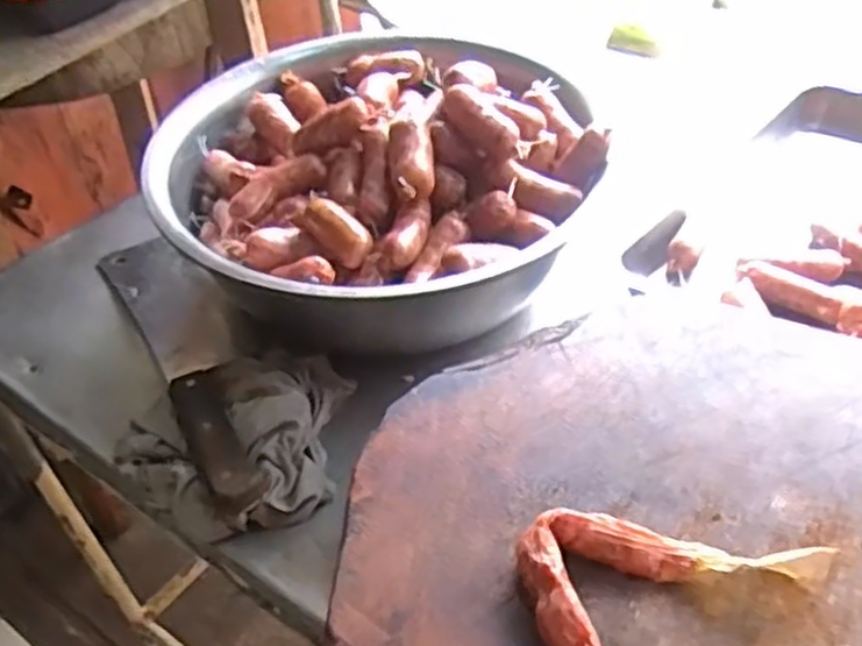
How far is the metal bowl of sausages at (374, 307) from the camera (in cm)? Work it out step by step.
Edges: (149, 217), (576, 220)
True span ≈ 35.4 cm
Span in pixels = √((576 − 149)² + (220 − 217)²) = 427 px
Focal length ≈ 850 px
Depth = focal length × true span ÷ span in pixels = 850 × 35.4 ÷ 427 = 70.5 cm
